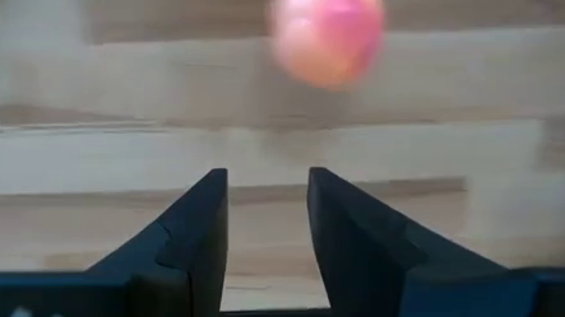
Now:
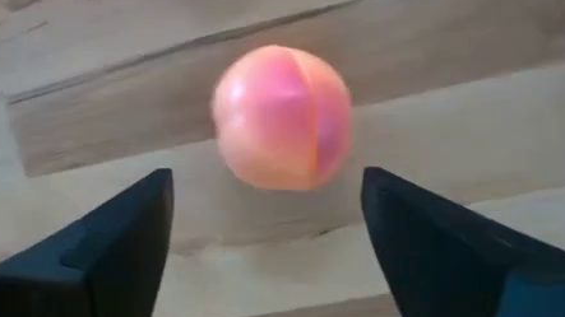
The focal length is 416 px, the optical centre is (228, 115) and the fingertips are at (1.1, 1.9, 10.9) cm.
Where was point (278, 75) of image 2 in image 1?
out of view
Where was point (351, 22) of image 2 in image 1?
out of view
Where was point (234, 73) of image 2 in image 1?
out of view
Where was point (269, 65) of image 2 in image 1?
out of view
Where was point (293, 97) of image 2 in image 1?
[350, 12]
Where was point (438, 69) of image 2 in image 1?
[439, 14]
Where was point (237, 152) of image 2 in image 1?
[295, 48]
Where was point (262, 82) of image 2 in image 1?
out of view
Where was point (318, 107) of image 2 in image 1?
[366, 23]
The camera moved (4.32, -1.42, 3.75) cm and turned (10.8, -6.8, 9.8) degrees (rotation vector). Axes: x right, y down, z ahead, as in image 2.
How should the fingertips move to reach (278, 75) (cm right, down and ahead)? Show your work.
Match in image 1: out of view, so can't triangulate
Estimated depth ≈ 14.3 cm
Right of the camera = (x - centre x) × depth / focal length = (278 - 228) × 14.3 / 416 = 1.7 cm
Down from the camera = (y - centre y) × depth / focal length = (75 - 115) × 14.3 / 416 = -1.4 cm
From the fingertips = (right, down, depth) - fingertips = (1.7, -1.4, 14.3) - (1.1, 1.9, 10.9) = (0.6, -3.3, 3.4) cm
Between the fingers? no
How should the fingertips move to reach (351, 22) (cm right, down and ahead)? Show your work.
Match in image 1: out of view, so can't triangulate
Estimated depth ≈ 17.2 cm
Right of the camera = (x - centre x) × depth / focal length = (351 - 228) × 17.2 / 416 = 5.1 cm
Down from the camera = (y - centre y) × depth / focal length = (22 - 115) × 17.2 / 416 = -3.8 cm
From the fingertips = (right, down, depth) - fingertips = (5.1, -3.8, 17.2) - (1.1, 1.9, 10.9) = (4.0, -5.7, 6.3) cm
Between the fingers? no
